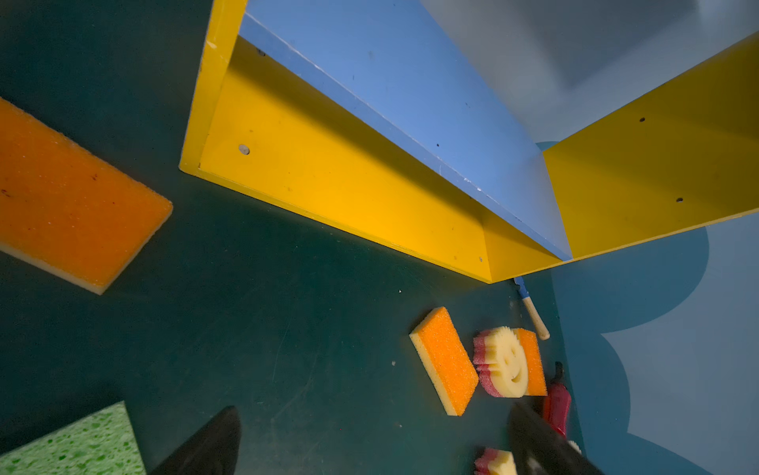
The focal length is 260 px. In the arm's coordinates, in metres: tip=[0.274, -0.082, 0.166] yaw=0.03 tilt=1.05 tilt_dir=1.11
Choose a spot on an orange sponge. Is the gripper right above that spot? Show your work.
Orange sponge: pixel (70, 197)
Spot straight below the gripper: (239, 402)
Gap right in the picture ≈ -0.123 m
Gap up in the picture ≈ 0.110 m
Picture right, in the arm's axes = (cos(yaw), sin(yaw)) = (cos(0.03), sin(0.03)) = (1.000, 0.030)
Picture up, in the arm's axes = (-sin(yaw), cos(yaw)) = (-0.030, 1.000)
Move = gap right · picture right + gap up · picture up = -0.123 · (1.000, 0.030) + 0.110 · (-0.030, 1.000) = (-0.126, 0.106) m
Target = tip + move = (0.274, -0.082) + (-0.126, 0.106) = (0.148, 0.024) m
Length of the move = √((-0.126)² + 0.106²) = 0.165 m
Lined up (within 0.02 m)? 0.165 ≥ 0.02, so no
